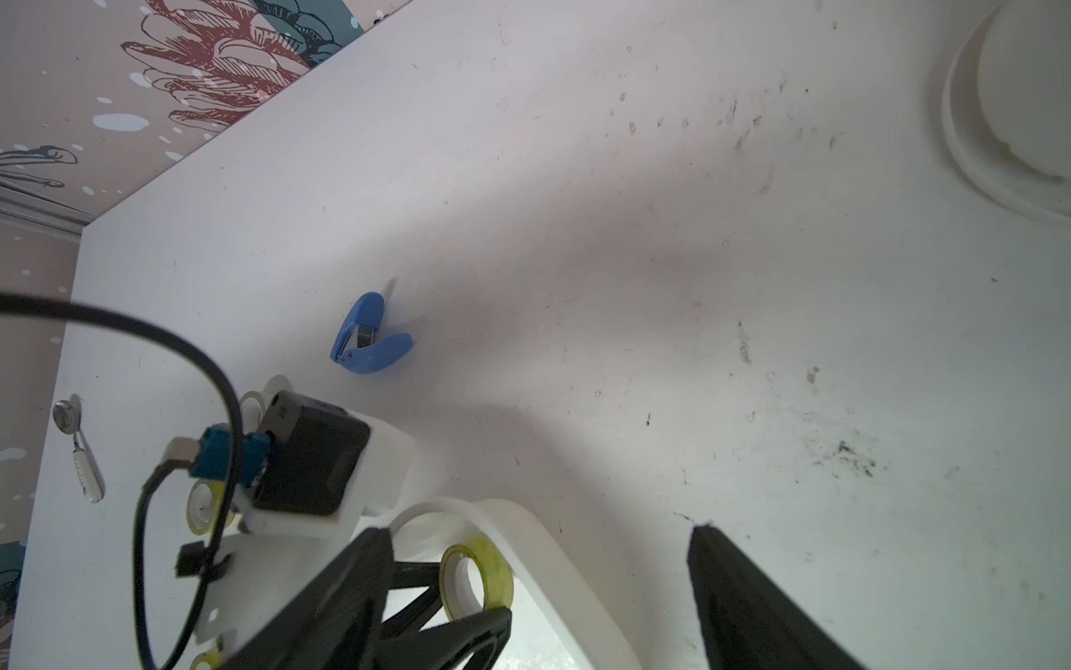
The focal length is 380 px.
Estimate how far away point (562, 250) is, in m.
0.255
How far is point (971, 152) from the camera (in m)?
0.179
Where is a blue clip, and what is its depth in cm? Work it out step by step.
Location: (370, 357)
Endpoints: (347, 314), (385, 367)
Apparent span = √((385 - 347)² + (367 - 314)²) = 65 px
True span ≈ 4.8 cm
Depth = focal length × true span / apparent span = 380 × 4.8 / 65 = 28.1 cm
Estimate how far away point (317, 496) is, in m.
0.145
